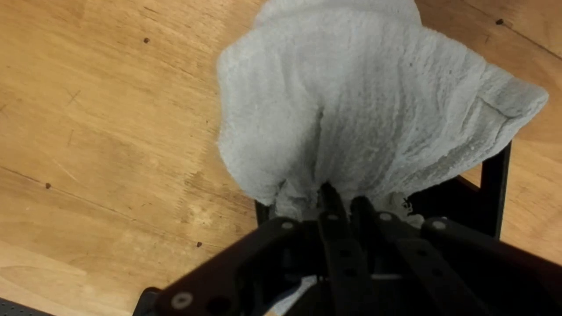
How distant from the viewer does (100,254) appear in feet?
1.086

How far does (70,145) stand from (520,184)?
42.9 cm

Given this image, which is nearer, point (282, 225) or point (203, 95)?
point (282, 225)

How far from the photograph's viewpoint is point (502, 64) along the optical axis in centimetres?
28.0

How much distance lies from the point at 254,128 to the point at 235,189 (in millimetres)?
155

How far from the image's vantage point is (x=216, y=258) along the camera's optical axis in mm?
101

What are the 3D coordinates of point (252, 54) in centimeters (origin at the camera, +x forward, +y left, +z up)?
(16.3, 1.5, 5.4)

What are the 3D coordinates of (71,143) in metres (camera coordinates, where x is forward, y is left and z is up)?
(0.294, 0.193, 0.015)

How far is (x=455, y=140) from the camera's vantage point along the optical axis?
158 mm

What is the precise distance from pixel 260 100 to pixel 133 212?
21.9cm

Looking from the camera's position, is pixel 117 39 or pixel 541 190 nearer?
pixel 117 39

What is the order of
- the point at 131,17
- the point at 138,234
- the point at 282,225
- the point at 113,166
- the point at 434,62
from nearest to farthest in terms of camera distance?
the point at 282,225 < the point at 434,62 < the point at 131,17 < the point at 113,166 < the point at 138,234

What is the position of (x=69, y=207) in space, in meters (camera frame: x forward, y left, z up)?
(0.314, 0.207, -0.047)

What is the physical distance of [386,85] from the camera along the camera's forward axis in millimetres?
154

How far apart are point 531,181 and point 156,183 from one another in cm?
36.4

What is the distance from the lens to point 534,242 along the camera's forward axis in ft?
1.101

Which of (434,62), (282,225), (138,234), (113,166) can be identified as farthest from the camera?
(138,234)

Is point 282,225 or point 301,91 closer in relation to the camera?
point 282,225

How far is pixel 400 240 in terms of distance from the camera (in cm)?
10.5

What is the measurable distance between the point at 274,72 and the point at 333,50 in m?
0.031

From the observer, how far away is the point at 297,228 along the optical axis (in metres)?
0.119

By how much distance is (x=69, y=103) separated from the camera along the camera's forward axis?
28.4cm

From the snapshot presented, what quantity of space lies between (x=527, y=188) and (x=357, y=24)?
0.914 feet
